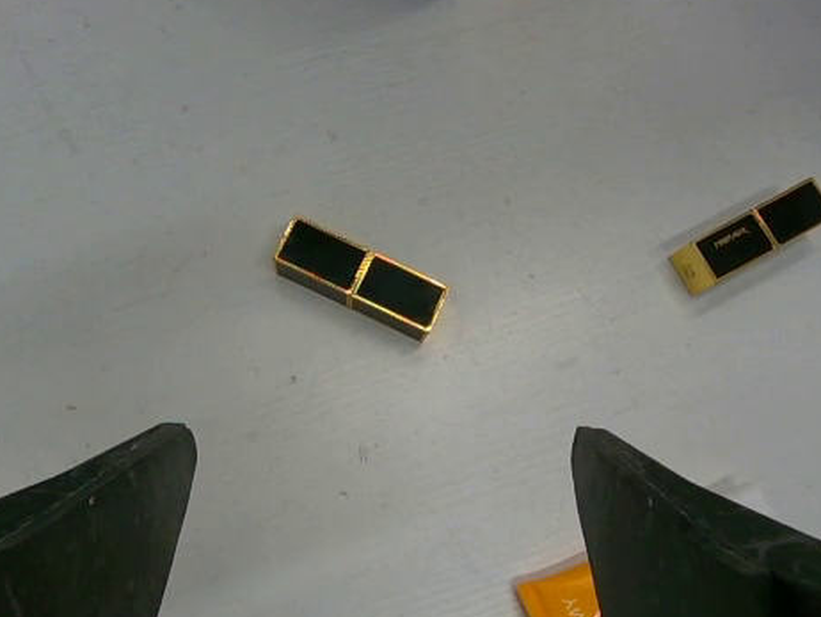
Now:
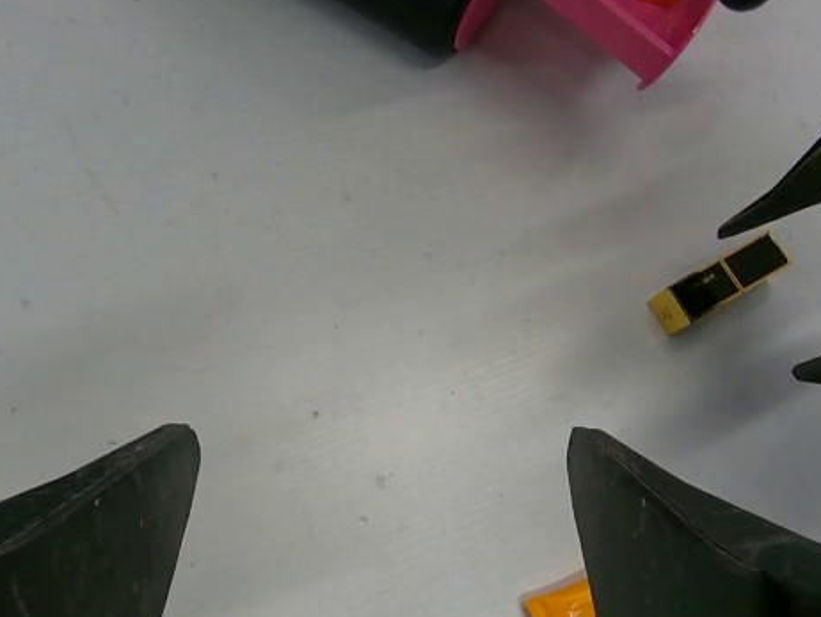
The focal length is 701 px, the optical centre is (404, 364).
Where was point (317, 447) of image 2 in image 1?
[294, 415]
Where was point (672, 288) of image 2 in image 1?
[697, 243]
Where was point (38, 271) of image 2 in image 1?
out of view
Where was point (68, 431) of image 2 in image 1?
[25, 394]
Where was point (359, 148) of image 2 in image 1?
[349, 77]
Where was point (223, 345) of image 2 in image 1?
[193, 302]
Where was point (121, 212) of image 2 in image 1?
[81, 150]
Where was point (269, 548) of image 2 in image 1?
[241, 524]
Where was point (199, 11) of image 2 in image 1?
out of view
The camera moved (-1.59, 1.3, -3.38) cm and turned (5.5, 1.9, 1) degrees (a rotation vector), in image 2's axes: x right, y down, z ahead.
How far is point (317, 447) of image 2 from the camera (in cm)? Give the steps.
Same point in image 1: (294, 415)
Lens distortion: small
With the camera's turn undone = (294, 415) rotated by (-5.5, -1.9, -1) degrees = (270, 486)
Shift in x = 270 - 317 = -47 px
Pixels from centre = 270 - 404 = -134 px
Depth = (focal length × move right - pixels from centre × move ahead) / shift = (701 × (-1.59) - (-134) × (-3.38)) / (-47) = (-1114.59 - 452.92) / (-47) = -1567.51 / (-47) = 33.4 cm
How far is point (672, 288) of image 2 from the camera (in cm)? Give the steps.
Same point in image 1: (697, 243)
Lens distortion: small
With the camera's turn undone = (697, 243) rotated by (-5.5, -1.9, -1) degrees = (665, 308)
Shift in y = 308 - 288 = 20 px
Pixels from centre = 308 - 364 = -56 px
Depth = (focal length × move down - pixels from centre × move ahead) / shift = (701 × 1.3 - (-56) × (-3.38)) / 20 = (911.3 - 189.28) / 20 = 722.02 / 20 = 36.1 cm
